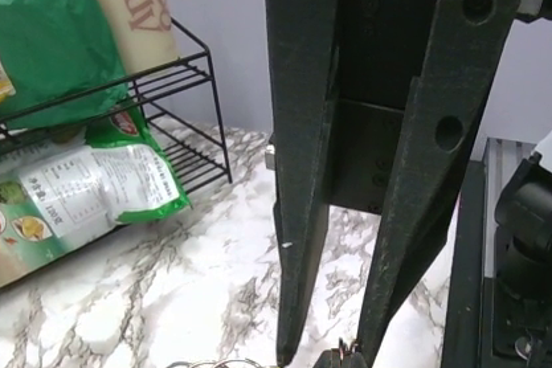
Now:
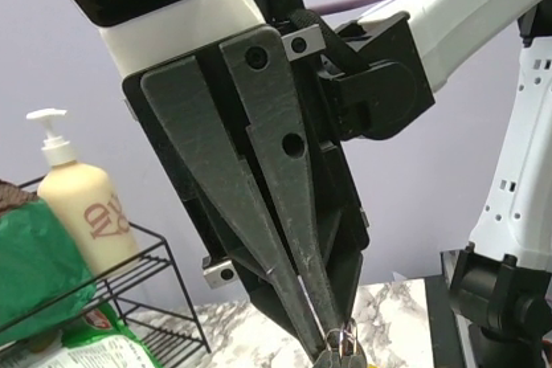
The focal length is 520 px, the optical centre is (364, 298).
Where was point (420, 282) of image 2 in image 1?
hidden
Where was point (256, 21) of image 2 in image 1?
out of view
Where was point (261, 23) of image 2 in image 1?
out of view
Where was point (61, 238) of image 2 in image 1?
[98, 22]
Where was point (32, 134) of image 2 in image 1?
out of view
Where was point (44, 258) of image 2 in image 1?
[77, 42]
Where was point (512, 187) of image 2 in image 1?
out of view
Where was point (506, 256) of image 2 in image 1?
out of view
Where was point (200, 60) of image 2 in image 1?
moved
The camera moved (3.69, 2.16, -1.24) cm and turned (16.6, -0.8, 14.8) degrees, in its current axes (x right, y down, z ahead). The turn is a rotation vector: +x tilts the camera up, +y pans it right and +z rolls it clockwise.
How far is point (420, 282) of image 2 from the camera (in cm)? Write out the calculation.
Same point in image 1: hidden, so can't triangulate
Depth by eye ≈ 77.3 cm
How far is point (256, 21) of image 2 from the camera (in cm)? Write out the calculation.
Same point in image 1: out of view, so can't triangulate
Depth by eye ≈ 17.8 cm
